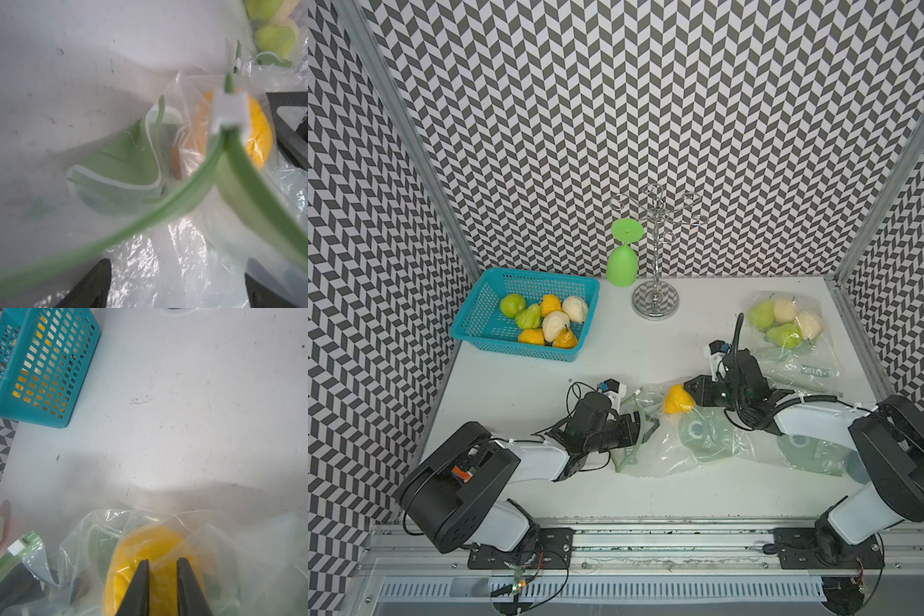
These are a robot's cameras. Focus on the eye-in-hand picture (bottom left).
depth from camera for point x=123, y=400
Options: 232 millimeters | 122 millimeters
232 millimeters
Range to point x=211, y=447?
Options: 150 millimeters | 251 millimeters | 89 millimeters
150 millimeters
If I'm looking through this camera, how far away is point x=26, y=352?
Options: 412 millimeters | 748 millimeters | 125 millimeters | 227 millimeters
227 millimeters
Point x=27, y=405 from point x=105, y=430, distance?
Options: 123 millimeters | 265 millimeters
123 millimeters
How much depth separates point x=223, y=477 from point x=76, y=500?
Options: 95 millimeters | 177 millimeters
95 millimeters
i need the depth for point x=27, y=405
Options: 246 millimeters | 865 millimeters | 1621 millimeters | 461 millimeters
246 millimeters
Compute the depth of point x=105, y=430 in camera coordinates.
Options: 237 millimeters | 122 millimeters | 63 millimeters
237 millimeters
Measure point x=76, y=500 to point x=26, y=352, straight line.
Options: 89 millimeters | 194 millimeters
194 millimeters
